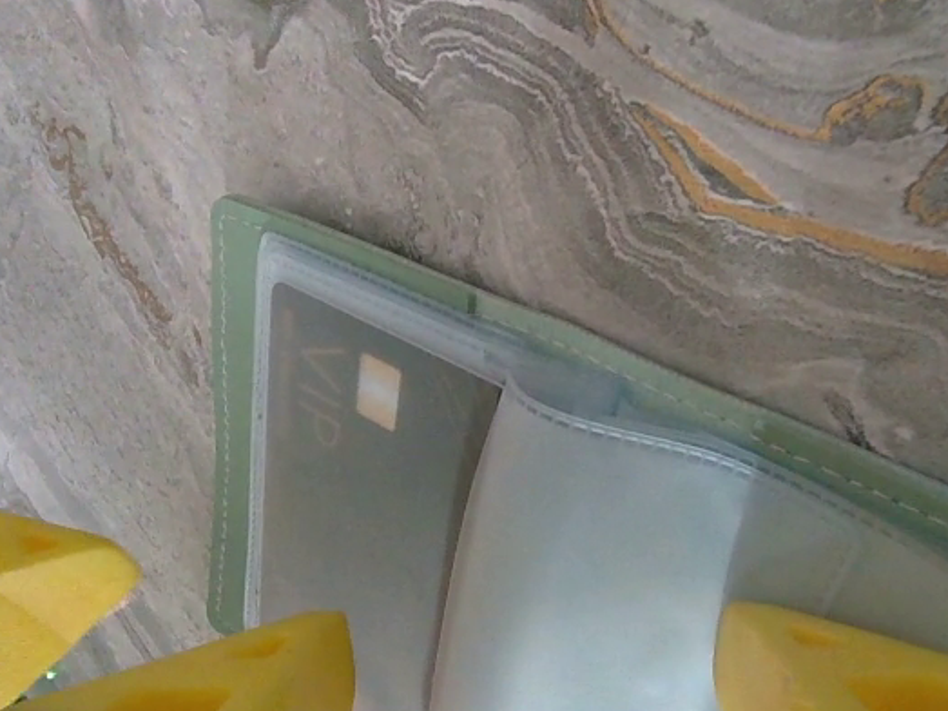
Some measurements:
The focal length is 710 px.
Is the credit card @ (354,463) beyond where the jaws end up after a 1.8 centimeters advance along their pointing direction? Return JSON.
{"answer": true}
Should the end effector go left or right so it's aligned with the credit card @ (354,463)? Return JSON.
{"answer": "left"}
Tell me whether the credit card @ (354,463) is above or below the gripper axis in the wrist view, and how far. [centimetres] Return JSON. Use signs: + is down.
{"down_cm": -0.7}
